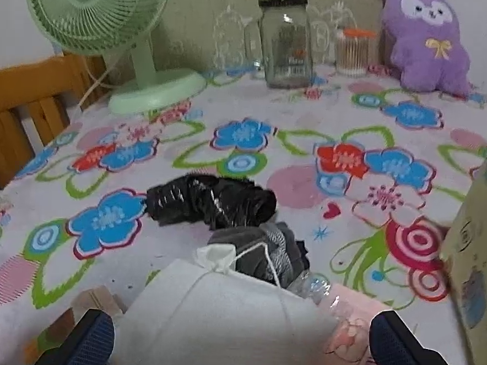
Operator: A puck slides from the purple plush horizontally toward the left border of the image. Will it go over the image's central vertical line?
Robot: Yes
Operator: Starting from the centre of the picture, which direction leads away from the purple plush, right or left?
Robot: Left
